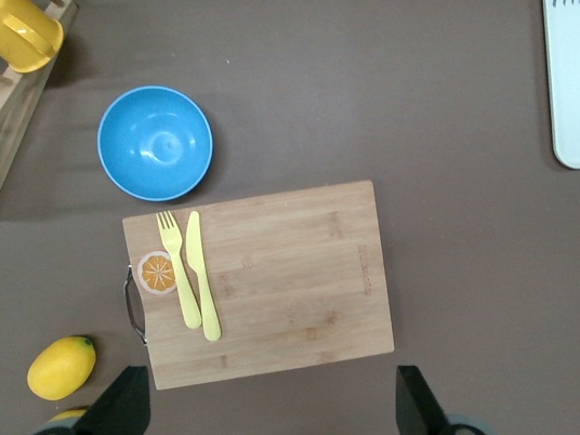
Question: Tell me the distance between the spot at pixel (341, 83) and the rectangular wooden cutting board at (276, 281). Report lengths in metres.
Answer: Best guess: 0.276 m.

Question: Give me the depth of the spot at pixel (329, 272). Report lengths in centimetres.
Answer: That's 56.0 cm.

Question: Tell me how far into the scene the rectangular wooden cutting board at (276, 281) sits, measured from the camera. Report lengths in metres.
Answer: About 0.560 m.

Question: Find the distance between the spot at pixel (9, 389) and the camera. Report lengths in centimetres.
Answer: 58.0 cm.

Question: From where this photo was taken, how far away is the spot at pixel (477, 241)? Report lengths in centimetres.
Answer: The spot at pixel (477, 241) sits about 57.4 cm away.

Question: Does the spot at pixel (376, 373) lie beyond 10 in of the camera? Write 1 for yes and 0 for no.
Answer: 1

